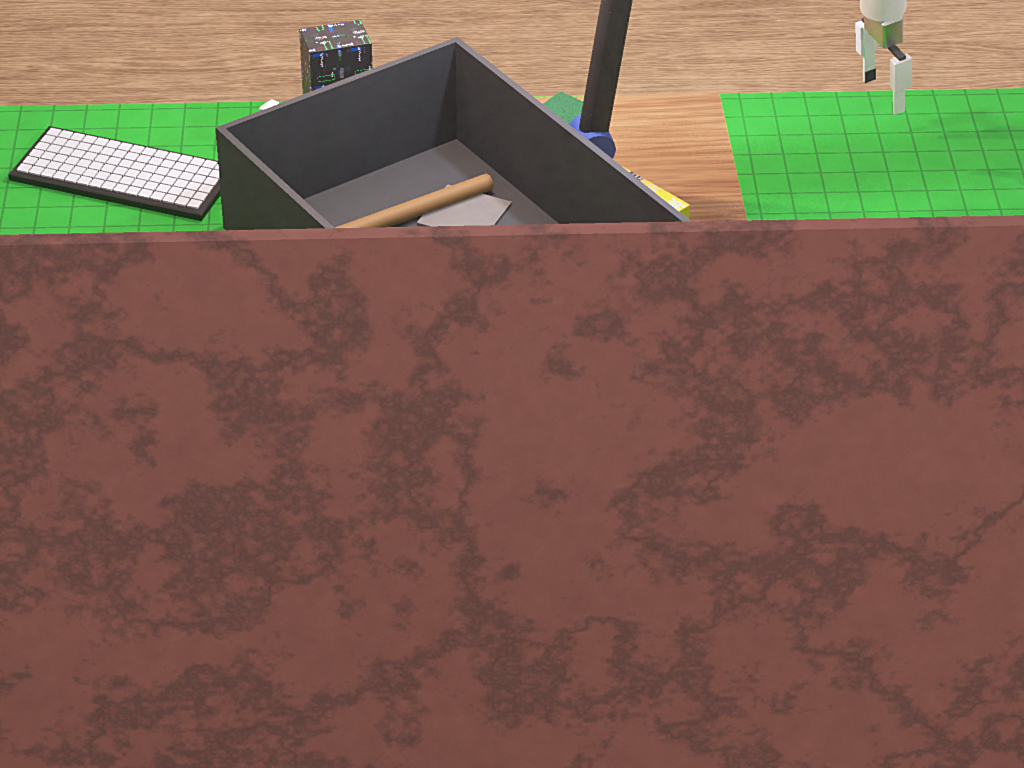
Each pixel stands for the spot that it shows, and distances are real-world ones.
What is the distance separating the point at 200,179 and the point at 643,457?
91.2cm

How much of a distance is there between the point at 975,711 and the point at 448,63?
1172 millimetres

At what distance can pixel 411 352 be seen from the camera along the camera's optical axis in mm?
3200

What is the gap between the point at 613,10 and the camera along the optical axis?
3.680 meters

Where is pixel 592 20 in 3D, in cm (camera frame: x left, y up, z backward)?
(-15.9, 71.7, -537.4)

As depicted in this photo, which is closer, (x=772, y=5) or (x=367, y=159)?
(x=367, y=159)

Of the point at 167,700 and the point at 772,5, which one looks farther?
the point at 772,5

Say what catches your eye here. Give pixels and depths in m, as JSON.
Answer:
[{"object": "keyboard", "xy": [121, 173], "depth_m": 3.896}]

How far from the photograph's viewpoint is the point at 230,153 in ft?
12.159

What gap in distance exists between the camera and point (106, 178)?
3888mm

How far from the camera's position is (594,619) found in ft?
11.460

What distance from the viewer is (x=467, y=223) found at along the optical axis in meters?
3.822

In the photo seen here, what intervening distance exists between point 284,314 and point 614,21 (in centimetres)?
78.4

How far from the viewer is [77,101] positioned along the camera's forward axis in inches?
202.62

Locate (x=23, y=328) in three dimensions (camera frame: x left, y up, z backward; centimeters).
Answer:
(56.6, 6.4, -315.5)

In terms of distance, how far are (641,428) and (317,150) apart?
79.6 cm

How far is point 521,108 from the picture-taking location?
3.797 m
